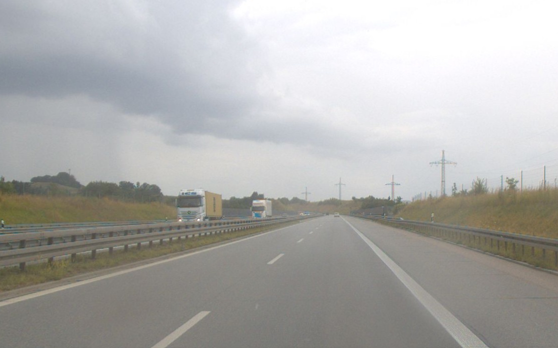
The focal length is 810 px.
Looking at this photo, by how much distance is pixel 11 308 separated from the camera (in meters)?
13.8

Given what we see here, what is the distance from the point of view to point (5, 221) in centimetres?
6267

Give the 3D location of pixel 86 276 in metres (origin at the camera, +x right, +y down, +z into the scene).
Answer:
(-4.91, 2.53, 21.22)

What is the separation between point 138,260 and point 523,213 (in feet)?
60.7

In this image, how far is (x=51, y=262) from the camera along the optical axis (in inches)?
868

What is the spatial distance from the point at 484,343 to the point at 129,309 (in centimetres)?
623

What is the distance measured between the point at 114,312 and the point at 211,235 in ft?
122

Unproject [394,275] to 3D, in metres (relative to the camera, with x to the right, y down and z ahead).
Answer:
(2.84, 2.37, 19.53)

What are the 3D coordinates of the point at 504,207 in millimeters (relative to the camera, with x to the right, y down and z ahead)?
(12162, 1745, 42658)

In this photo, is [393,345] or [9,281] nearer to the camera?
[393,345]

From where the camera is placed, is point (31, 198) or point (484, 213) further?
point (31, 198)

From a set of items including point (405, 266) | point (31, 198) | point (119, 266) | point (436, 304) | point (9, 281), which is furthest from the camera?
point (31, 198)

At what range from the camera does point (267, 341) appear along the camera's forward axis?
971 centimetres

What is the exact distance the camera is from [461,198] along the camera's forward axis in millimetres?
59933

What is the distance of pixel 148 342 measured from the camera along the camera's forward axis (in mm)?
9931

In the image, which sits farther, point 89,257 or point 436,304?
point 89,257

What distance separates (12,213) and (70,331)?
58503 millimetres

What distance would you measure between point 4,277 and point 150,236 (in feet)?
43.9

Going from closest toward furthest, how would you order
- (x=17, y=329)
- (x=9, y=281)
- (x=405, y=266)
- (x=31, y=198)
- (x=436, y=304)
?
(x=17, y=329) → (x=436, y=304) → (x=9, y=281) → (x=405, y=266) → (x=31, y=198)

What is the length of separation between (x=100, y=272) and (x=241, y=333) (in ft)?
41.4

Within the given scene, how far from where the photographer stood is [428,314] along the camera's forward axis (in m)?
12.1

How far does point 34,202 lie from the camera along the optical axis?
74.0 meters

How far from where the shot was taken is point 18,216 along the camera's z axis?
218 feet
